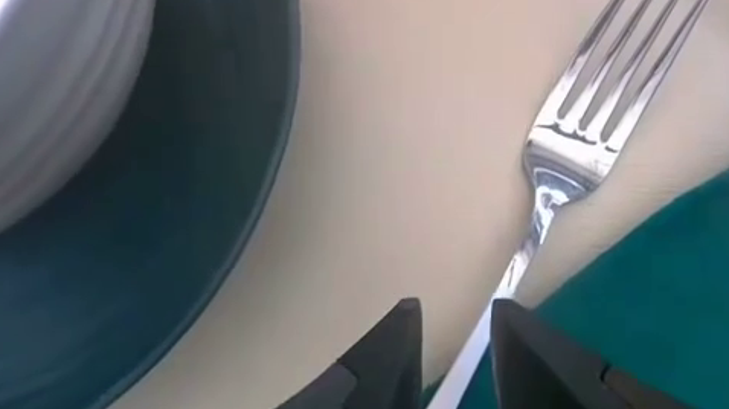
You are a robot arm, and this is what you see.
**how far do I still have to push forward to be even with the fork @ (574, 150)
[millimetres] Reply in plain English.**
To be level with the fork @ (574, 150), the gripper must still advance 48 millimetres.

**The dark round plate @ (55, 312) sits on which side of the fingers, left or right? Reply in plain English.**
For alignment with the dark round plate @ (55, 312), the direction of travel is left.

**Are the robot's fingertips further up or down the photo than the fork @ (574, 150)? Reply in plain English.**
The robot's fingertips are further down in the photo.

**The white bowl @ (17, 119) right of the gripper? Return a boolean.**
False

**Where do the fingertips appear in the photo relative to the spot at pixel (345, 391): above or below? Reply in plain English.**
The fingertips appear above the spot at pixel (345, 391) in the photo.

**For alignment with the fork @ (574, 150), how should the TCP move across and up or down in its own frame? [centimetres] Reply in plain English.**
In the gripper frame, pointing the fingers straight at the fork @ (574, 150) calls for a shift of 3.9 centimetres right and 3.2 centimetres up.

